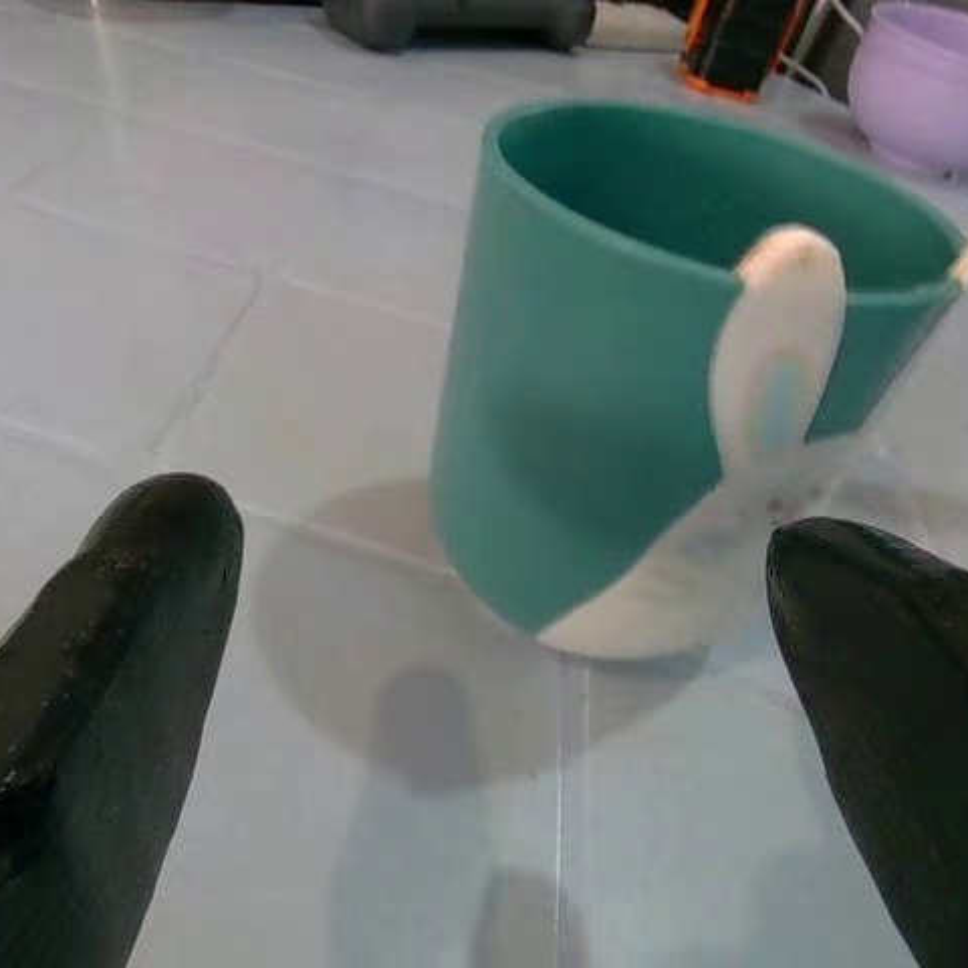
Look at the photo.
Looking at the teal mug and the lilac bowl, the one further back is the lilac bowl.
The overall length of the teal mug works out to 11.0 cm.
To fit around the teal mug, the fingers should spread 7.1 cm.
